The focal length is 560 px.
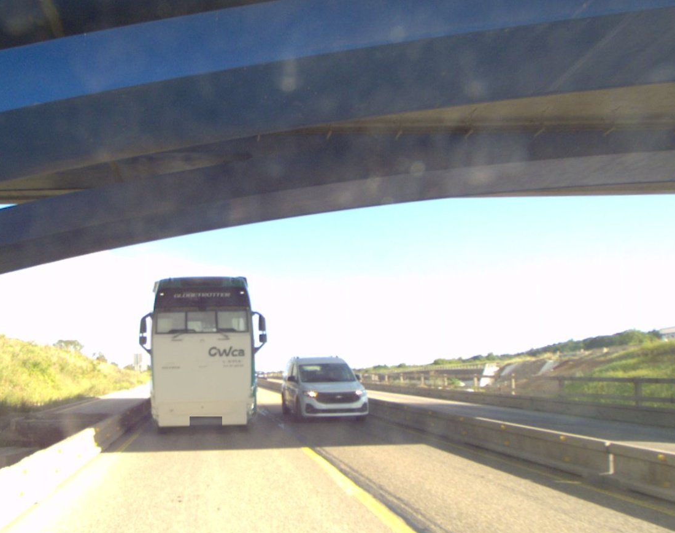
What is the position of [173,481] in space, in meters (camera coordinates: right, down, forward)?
(-2.39, 3.09, 7.52)

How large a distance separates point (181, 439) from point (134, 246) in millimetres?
4961

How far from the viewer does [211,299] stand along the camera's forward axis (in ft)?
41.0

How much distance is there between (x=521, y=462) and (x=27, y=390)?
2555cm

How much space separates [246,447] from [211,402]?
166 cm

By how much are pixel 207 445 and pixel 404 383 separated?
28121 mm

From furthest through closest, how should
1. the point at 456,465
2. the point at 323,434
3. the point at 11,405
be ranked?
1. the point at 11,405
2. the point at 323,434
3. the point at 456,465

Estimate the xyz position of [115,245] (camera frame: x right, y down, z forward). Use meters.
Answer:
(-5.44, -0.61, 13.00)

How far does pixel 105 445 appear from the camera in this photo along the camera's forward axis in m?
9.98

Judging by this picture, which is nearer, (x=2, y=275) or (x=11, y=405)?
(x=2, y=275)

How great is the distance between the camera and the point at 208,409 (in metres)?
11.9

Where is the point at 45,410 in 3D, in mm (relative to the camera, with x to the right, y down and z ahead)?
(-10844, 5118, 18420)

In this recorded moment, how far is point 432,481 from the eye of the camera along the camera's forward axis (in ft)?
26.0

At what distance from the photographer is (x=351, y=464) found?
9120 millimetres

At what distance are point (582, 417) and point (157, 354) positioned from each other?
14.1 meters

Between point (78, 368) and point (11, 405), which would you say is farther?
point (78, 368)

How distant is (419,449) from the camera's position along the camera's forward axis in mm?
10743

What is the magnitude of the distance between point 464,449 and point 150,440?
6577 millimetres

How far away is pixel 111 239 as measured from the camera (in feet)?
41.2

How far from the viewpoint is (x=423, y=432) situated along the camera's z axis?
12.6 meters

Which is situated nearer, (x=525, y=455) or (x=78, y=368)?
(x=525, y=455)

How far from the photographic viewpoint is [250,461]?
9.35 meters

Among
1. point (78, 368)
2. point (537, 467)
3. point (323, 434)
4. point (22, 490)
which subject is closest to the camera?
point (22, 490)
